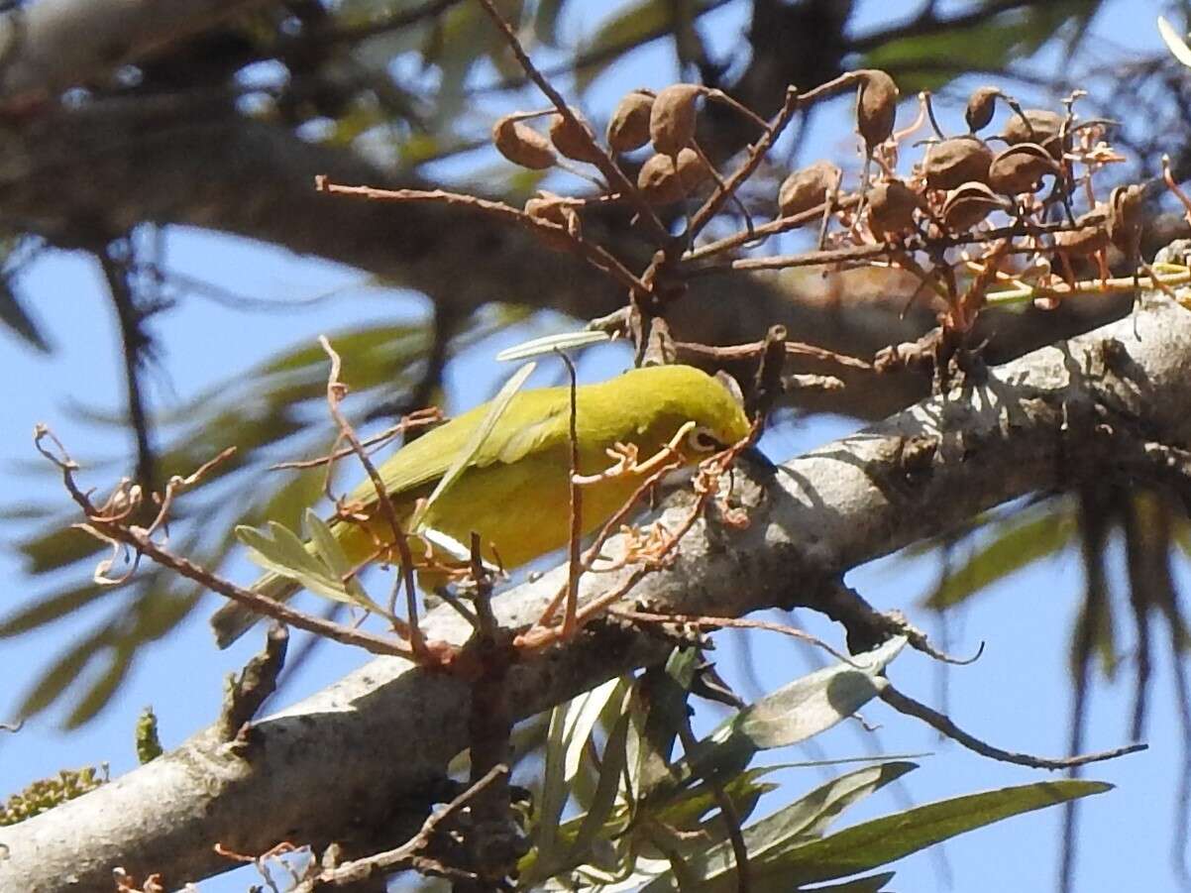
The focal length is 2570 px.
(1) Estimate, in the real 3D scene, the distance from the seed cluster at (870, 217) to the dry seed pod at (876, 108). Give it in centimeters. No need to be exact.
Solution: 2 centimeters
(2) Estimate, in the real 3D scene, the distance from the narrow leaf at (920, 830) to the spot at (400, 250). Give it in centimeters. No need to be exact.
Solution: 27 centimeters
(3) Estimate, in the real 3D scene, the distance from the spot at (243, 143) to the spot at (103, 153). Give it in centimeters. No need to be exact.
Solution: 3 centimeters
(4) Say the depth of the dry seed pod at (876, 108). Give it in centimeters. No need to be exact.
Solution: 43 centimeters
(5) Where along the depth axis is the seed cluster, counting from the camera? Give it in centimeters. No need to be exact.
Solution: 43 centimeters
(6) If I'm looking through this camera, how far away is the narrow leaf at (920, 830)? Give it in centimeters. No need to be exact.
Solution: 41 centimeters
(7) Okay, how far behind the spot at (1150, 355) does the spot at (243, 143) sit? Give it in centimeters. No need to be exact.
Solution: 15 centimeters
